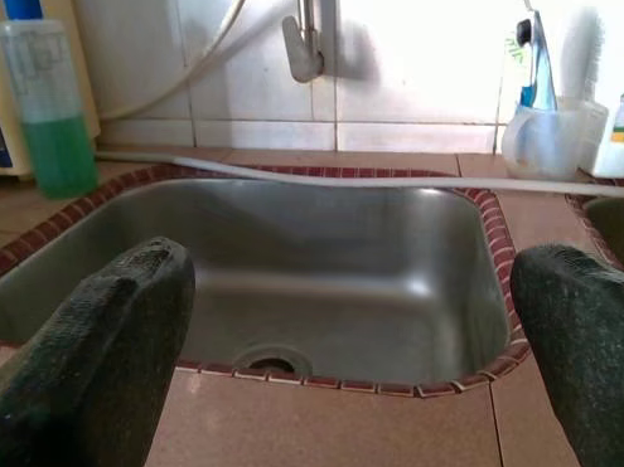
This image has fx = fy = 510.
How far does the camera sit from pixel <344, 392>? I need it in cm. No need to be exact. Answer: 26 centimeters
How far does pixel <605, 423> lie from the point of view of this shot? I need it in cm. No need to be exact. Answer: 7 centimeters
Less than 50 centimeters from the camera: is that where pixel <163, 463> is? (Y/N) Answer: Y
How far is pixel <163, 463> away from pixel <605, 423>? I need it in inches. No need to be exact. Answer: 8 inches
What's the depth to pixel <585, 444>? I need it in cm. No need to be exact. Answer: 8 centimeters
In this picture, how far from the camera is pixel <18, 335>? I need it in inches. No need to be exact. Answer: 16 inches
